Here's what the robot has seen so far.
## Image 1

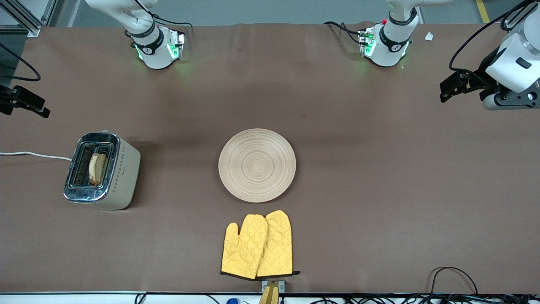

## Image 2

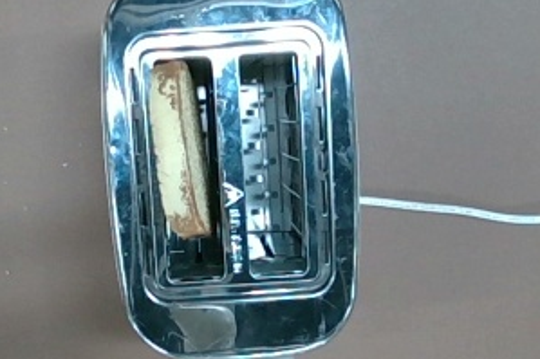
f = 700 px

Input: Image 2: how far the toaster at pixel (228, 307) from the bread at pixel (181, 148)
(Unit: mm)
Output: It's about 106 millimeters.
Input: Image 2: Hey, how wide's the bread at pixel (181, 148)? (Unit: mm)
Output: Around 29 millimeters across.
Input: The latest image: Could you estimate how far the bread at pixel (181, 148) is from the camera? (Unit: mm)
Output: I'd say 408 millimeters.
